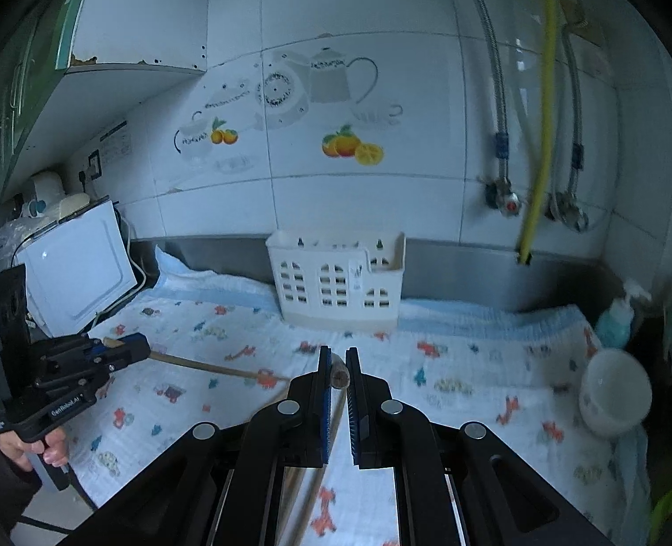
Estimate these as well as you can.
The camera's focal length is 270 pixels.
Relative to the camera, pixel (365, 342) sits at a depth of 0.390 meters.
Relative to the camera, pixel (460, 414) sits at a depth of 0.261 meters.
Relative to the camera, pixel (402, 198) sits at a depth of 0.422 meters.
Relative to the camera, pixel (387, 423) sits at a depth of 0.072 meters.
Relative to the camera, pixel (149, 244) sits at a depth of 0.600 meters.
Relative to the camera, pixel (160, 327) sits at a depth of 0.438 meters.
